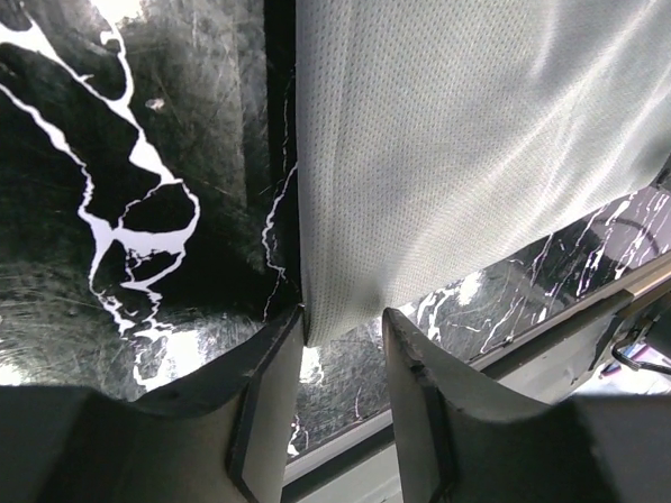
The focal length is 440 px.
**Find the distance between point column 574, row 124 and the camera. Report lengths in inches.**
Around 6.3 inches.

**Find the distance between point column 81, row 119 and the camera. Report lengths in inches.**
Around 3.4 inches.

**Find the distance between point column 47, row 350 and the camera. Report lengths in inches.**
Around 4.2 inches.

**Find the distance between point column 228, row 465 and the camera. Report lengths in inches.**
Around 2.6 inches.

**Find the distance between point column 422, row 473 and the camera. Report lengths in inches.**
Around 3.1 inches.

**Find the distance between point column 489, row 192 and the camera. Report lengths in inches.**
Around 5.8 inches.

